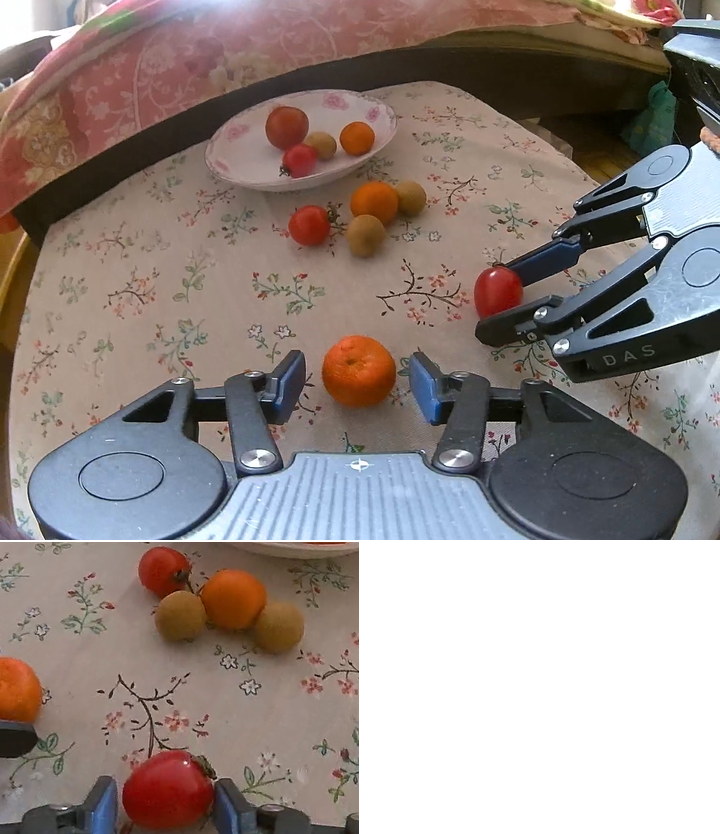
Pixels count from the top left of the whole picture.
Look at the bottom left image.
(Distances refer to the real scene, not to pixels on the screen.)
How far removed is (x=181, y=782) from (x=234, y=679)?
0.267 ft

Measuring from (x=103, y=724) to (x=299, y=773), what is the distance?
9.3 cm

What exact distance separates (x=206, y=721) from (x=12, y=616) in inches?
5.54

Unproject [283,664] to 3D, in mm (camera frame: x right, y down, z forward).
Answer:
(53, -12, 208)

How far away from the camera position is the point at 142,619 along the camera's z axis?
0.23m

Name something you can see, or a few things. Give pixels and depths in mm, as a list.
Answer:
- red tomato [168, 790]: 136 mm

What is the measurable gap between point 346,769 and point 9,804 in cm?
15.2

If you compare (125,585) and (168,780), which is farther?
(125,585)

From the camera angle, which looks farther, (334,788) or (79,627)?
(79,627)

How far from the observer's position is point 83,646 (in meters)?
0.23

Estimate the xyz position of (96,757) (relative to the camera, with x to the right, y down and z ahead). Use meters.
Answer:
(-0.037, 0.032, 0.185)

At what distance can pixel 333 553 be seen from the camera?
0.718 ft

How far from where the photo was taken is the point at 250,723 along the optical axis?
7.49 inches

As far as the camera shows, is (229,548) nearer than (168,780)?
No

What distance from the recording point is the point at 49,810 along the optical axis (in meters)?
0.10

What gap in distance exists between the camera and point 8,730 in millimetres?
162

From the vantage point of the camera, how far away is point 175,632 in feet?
0.70

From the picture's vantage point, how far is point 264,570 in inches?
9.89
